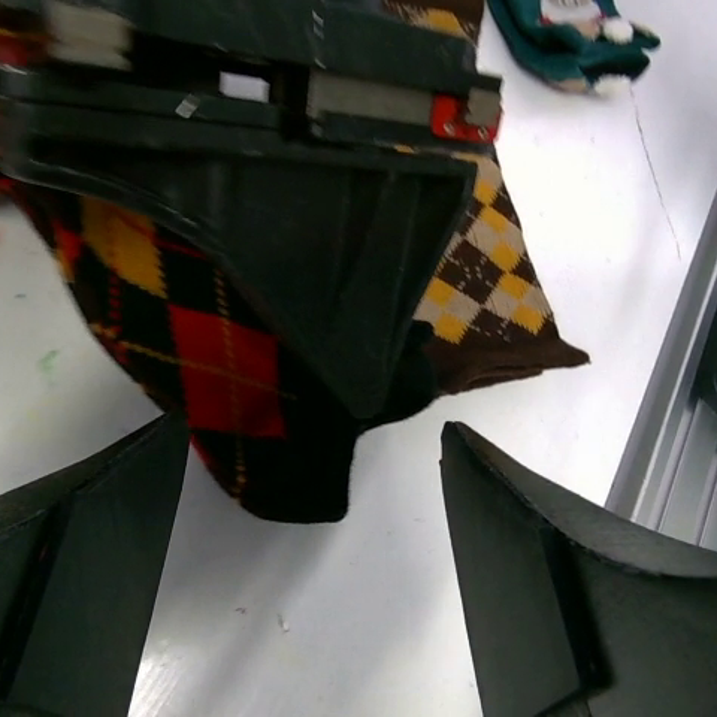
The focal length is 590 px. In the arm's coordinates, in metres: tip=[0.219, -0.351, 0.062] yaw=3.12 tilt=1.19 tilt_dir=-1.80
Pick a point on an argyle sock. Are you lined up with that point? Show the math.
Argyle sock: pixel (578, 45)
Spot straight below the gripper: (258, 447)
Offset right in the image ~ 0.135 m
Offset up in the image ~ 0.188 m
Image right, in the arm's axes = (cos(yaw), sin(yaw)) = (cos(3.12), sin(3.12)) = (-1.000, 0.022)
Image up, in the arm's axes = (-sin(yaw), cos(yaw)) = (-0.022, -1.000)
Move = offset right * image right + offset up * image up = 0.135 * (-1.000, 0.022) + 0.188 * (-0.022, -1.000) = (-0.139, -0.185) m
New position = tip + move = (0.219, -0.351) + (-0.139, -0.185) = (0.080, -0.536) m
Distance to move = sqrt((-0.139)**2 + (-0.185)**2) = 0.231 m
Lined up (within 0.02 m)? 0.231 >= 0.02, so no
